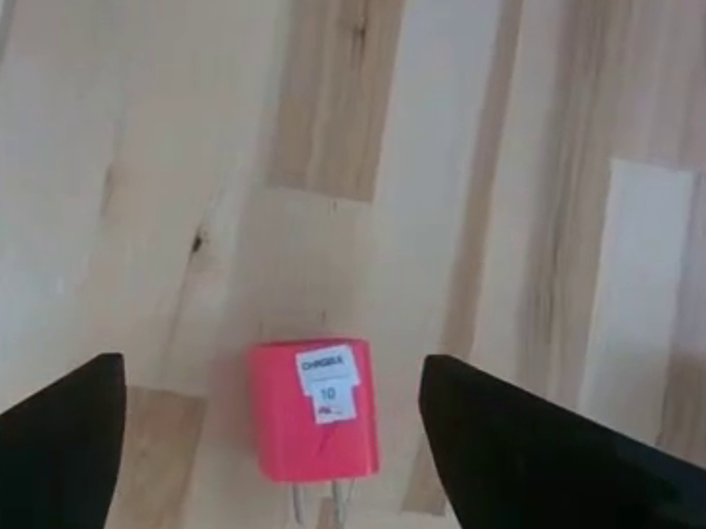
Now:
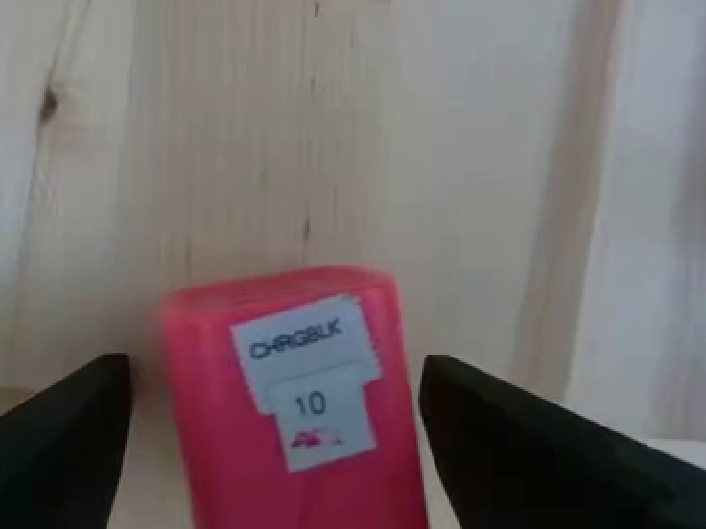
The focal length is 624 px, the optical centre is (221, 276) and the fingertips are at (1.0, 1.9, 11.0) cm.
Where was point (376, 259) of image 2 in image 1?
[360, 332]
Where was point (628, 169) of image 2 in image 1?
[493, 298]
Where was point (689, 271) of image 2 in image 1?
[527, 357]
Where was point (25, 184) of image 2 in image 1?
[180, 285]
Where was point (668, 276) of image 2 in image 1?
[516, 360]
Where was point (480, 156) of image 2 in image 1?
[415, 284]
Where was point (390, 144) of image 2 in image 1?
[369, 275]
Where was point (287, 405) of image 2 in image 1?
[317, 392]
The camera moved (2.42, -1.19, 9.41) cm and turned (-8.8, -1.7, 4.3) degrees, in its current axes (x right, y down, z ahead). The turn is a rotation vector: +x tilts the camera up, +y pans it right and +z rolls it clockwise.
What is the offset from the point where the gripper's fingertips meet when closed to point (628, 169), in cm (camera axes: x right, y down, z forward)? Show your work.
Match in image 1: (493, 298)
Lens distortion: small
Corrected for the turn = (493, 298) rotated by (8.8, 1.7, -4.3) degrees = (515, 180)
Shift in x = 515 - 628 = -113 px
Pixels from centre = 515 - 221 = 294 px
Depth = (focal length * move right - pixels from centre * move ahead) / shift = (624 * 2.42 - 294 * 9.41) / (-113) = (1510.08 - 2766.54) / (-113) = -1256.46 / (-113) = 11.1 cm
Right of the camera = (x - centre x) * depth / focal length = (628 - 221) * 11.1 / 624 = 7.2 cm
Down from the camera = (y - centre y) * depth / focal length = (169 - 276) * 11.1 / 624 = -1.9 cm
Offset = (right, down, depth) - fingertips = (7.2, -1.9, 11.1) - (1.0, 1.9, 11.0) = (6.2, -3.8, 0.1) cm
Between the fingers? no
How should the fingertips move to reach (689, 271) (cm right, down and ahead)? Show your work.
Match in image 1: (527, 357)
Lens distortion: small
Corrected for the turn = (527, 357) rotated by (8.8, 1.7, -4.3) degrees = (550, 237)
Shift in x = 550 - 689 = -139 px
Pixels from centre = 550 - 221 = 329 px
Depth = (focal length * move right - pixels from centre * move ahead) / shift = (624 * 2.42 - 329 * 9.41) / (-139) = (1510.08 - 3095.89) / (-139) = -1585.81 / (-139) = 11.4 cm
Right of the camera ~ 8.7 cm
Down from the camera ~ -0.1 cm
Offset = (right, down, depth) - fingertips = (8.7, -0.1, 11.4) - (1.0, 1.9, 11.0) = (7.7, -2.0, 0.4) cm
Between the fingers? no
